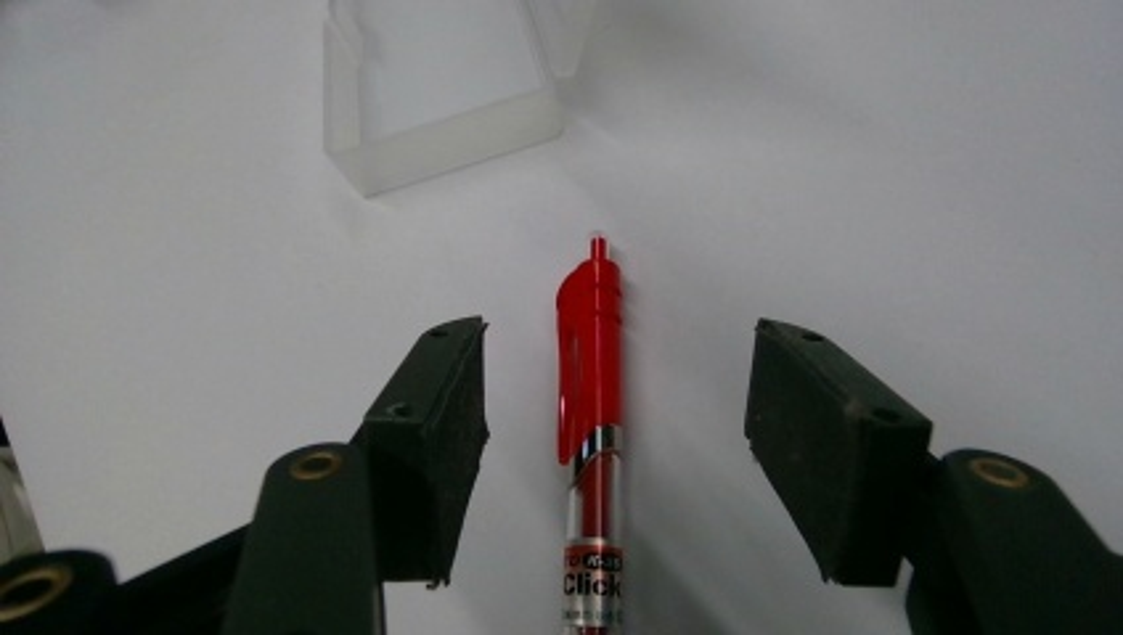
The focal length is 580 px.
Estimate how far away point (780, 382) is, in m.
0.088
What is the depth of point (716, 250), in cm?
15.2
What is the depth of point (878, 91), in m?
0.167
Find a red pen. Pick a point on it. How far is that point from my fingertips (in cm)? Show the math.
Where the fingertips would meet: at (606, 350), depth ~ 11.2 cm
Red pen: at (591, 437), depth ~ 12.6 cm
Ahead = object depth - fingertip depth = 12.6 - 11.2 = 1.4 cm
Right of the fingertips ~ -0.2 cm
Down from the fingertips ~ 2.0 cm
Distance = sqrt(ahead**2 + right**2 + down**2) = sqrt(1.4**2 + (-0.2)**2 + 2.0**2) = 2.4 cm
